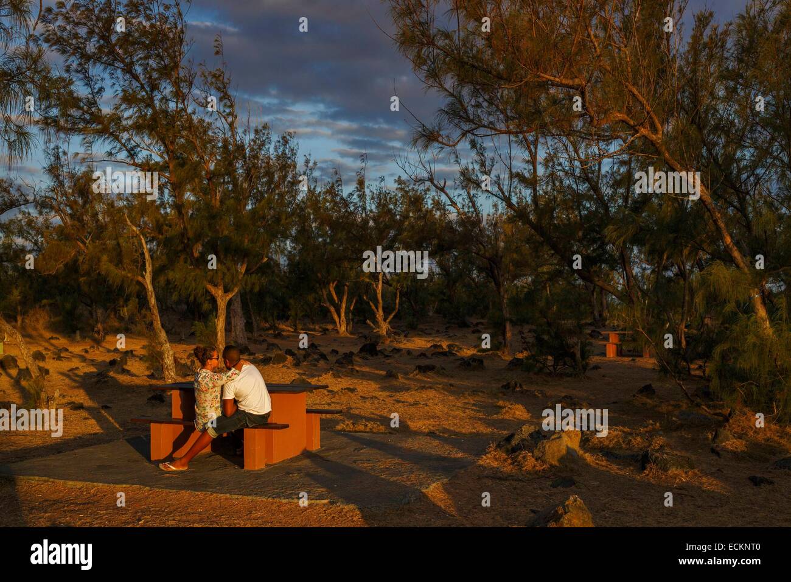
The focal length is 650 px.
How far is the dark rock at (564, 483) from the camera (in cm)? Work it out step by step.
Edge pixels: (551, 483), (576, 483)
Physical size ≈ 24.8 cm
Size in pixels = 576 - 551 = 25 px
Depth = focal length * physical size / size in pixels = 650 * 24.8 / 25 = 644.8 cm
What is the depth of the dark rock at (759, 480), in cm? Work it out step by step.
Edge pixels: (748, 479), (774, 483)
Physical size ≈ 26.4 cm
Size in pixels = sqrt((774 - 748)^2 + (483 - 479)^2) = 26 px
Depth = focal length * physical size / size in pixels = 650 * 26.4 / 26 = 660.0 cm
